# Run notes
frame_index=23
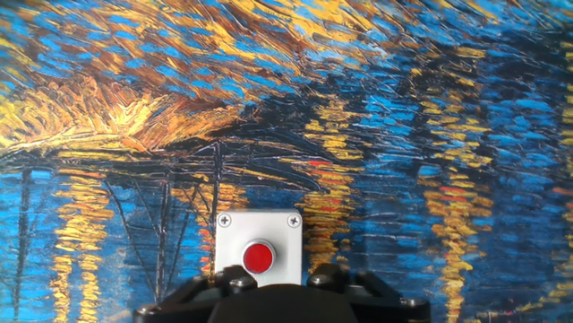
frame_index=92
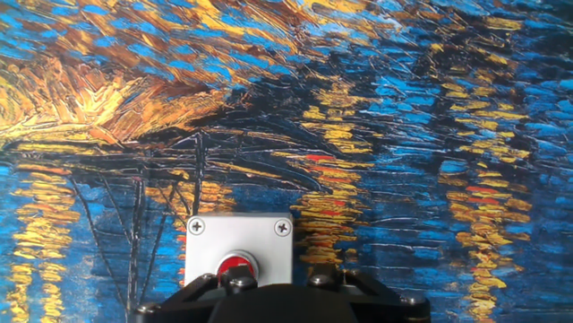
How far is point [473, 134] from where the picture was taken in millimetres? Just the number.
337
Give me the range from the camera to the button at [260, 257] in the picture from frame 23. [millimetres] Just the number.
309
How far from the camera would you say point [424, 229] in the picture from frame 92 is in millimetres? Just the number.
333
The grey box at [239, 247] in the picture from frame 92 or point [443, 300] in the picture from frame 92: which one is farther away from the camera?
point [443, 300] in the picture from frame 92
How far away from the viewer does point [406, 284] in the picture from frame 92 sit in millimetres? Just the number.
331
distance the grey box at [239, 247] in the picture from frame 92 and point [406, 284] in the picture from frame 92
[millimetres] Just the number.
154
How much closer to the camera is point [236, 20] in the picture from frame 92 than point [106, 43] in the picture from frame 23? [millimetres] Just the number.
57
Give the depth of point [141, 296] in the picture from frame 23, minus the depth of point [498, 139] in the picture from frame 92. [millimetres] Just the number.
56
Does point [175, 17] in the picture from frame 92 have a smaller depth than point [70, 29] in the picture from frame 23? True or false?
True.
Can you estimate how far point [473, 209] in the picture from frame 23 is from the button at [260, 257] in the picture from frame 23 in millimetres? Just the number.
227
